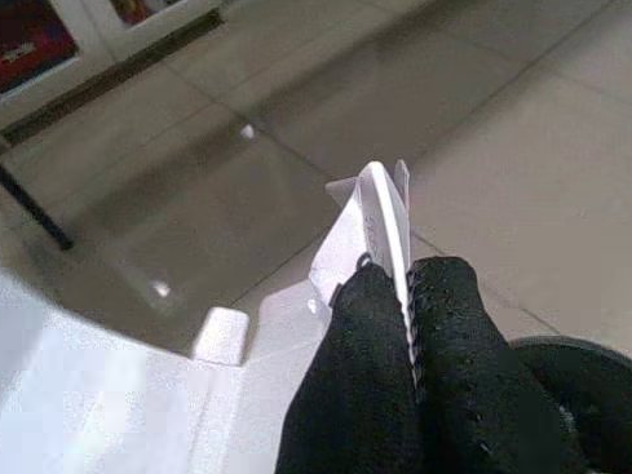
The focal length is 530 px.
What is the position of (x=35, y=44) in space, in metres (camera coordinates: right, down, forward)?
(-0.642, -0.442, 1.269)

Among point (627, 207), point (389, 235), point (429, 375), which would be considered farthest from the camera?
point (627, 207)

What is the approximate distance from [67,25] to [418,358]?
4.730 feet

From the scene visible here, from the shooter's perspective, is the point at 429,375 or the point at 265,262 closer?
the point at 429,375

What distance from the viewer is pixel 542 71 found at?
1.143m

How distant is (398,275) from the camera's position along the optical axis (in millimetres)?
95

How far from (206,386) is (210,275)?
79.0 centimetres

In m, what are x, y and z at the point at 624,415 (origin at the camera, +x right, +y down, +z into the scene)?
(0.315, 0.182, 0.508)

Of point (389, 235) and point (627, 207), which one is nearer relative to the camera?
point (389, 235)

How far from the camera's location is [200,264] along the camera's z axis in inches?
38.47

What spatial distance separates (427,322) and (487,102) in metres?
1.135

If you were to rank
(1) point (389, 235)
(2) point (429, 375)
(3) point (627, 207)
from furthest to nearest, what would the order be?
1. (3) point (627, 207)
2. (1) point (389, 235)
3. (2) point (429, 375)

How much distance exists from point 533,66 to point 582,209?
428 mm

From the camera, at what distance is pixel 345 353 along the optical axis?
0.212 feet

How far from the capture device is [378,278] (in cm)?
8.3

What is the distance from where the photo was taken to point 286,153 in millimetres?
1126

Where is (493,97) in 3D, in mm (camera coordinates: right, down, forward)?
(383, -301, 1116)

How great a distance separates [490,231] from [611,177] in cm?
25.8

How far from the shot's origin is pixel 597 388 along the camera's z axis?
1.681 feet

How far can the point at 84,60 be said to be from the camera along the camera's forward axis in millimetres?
1348

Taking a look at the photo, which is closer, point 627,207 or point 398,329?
point 398,329

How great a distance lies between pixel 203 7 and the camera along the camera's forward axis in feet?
4.834

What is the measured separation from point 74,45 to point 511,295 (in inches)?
46.25
